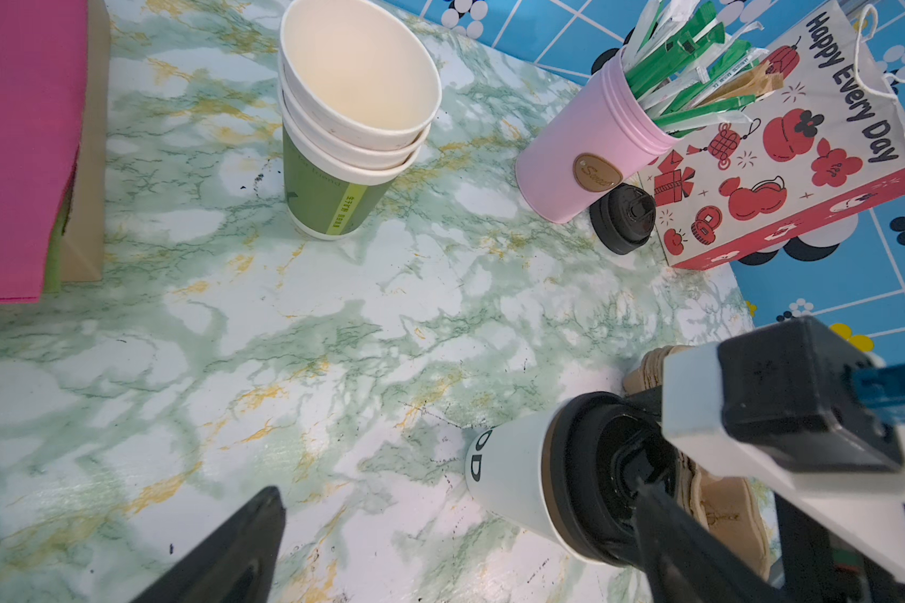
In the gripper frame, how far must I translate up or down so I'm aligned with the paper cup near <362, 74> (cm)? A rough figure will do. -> 11 up
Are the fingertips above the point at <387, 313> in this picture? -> no
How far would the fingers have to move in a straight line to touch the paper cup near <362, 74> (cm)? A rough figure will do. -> 25
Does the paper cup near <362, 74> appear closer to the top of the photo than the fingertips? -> yes
